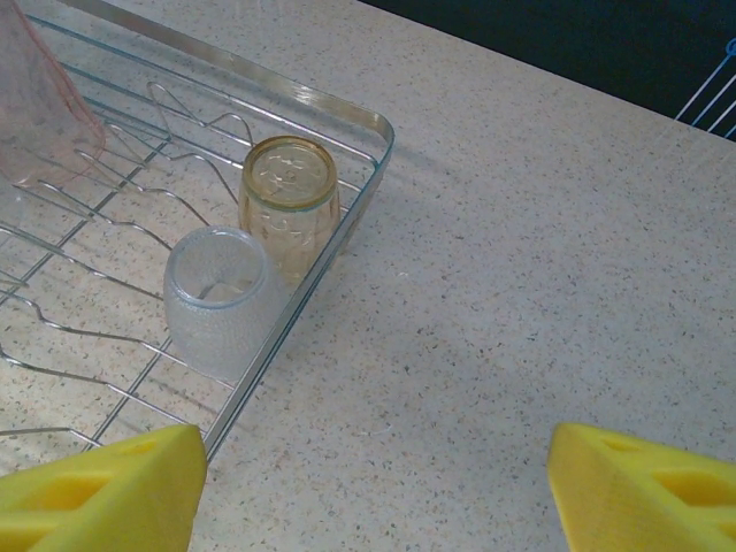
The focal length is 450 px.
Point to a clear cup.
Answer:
(219, 299)

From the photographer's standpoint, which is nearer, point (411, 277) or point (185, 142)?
point (411, 277)

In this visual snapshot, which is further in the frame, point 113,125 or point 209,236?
point 113,125

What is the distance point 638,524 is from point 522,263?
33.0 cm

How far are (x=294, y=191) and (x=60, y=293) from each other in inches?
7.85

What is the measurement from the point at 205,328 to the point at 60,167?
0.251 meters

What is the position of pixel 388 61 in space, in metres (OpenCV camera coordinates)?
(0.021, -0.244, 0.500)

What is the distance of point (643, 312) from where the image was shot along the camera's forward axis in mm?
367

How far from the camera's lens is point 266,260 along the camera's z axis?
0.756 feet

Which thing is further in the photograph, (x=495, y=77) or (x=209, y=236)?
(x=495, y=77)

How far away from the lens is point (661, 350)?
35.0cm

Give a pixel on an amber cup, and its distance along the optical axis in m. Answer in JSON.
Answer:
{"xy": [288, 191], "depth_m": 0.257}

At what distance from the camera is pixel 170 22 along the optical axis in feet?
1.621

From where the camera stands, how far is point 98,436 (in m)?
0.275

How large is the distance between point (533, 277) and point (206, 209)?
0.276 metres

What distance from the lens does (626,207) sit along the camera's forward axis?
42.5 centimetres

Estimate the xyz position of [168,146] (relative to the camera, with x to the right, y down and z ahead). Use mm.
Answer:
(-181, -120, 402)

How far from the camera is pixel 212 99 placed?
43.9 cm

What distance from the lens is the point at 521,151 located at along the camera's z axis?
448mm
